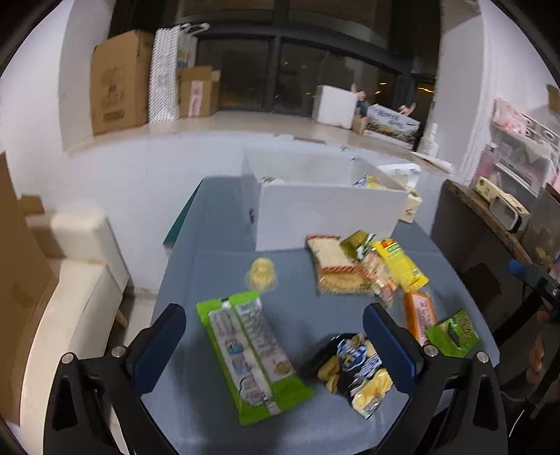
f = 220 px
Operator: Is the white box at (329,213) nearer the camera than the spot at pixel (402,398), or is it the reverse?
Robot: spot at pixel (402,398)
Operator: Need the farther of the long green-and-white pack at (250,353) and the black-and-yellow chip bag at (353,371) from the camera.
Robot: long green-and-white pack
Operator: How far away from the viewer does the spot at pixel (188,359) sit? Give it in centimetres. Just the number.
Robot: 19.8
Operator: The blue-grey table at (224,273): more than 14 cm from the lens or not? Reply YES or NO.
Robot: YES
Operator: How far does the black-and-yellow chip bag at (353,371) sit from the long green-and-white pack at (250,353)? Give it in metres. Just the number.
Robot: 0.106
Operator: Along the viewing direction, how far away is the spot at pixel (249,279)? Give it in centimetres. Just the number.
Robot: 29.9
